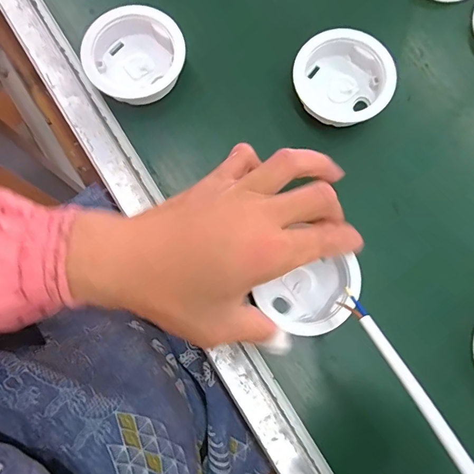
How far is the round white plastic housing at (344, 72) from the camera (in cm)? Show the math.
Edge pixels: (292, 76), (397, 76)
Real span ≈ 7.9 cm
Span in the image = 397 − 292 = 105 px
Focal length ≈ 410 px
Depth = focal length × real span ÷ span in the image = 410 × 7.9 ÷ 105 = 30.8 cm
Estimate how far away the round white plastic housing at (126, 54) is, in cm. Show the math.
Edge pixels: (80, 54), (185, 54)
Real span ≈ 7.9 cm
Span in the image = 185 − 80 = 105 px
Depth = focal length × real span ÷ span in the image = 410 × 7.9 ÷ 105 = 30.8 cm
